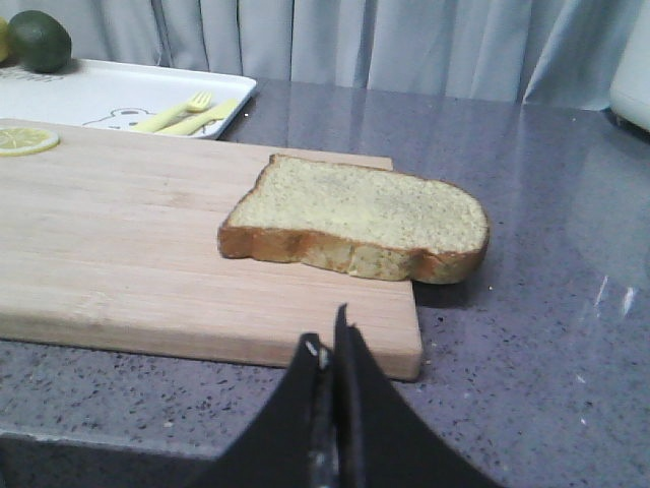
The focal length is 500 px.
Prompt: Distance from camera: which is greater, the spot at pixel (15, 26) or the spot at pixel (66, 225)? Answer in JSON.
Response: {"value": "spot at pixel (15, 26)"}

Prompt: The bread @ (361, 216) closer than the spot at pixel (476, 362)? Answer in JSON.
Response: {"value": false}

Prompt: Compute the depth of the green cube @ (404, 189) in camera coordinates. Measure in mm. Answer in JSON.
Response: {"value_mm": null}

